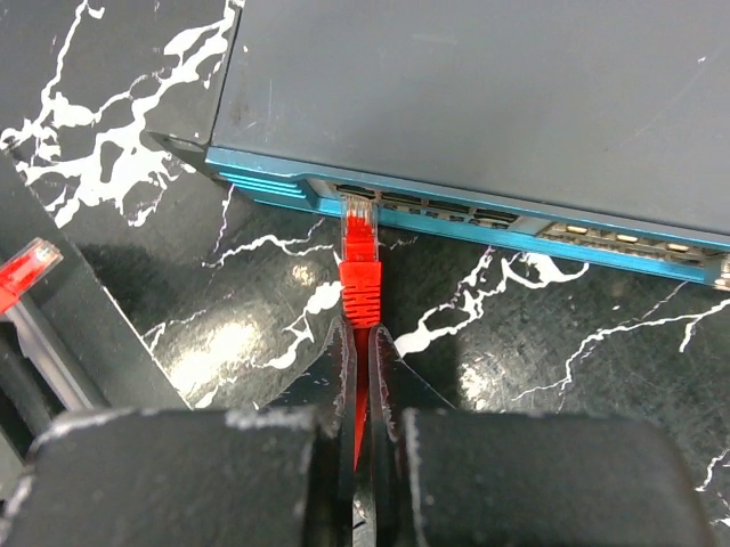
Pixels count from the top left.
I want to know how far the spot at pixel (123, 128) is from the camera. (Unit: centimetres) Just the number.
17.3

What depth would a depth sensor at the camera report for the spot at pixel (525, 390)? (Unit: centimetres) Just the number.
15.0

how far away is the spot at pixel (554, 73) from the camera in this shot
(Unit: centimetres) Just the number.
11.5

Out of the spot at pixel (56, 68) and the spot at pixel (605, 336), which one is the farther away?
spot at pixel (56, 68)

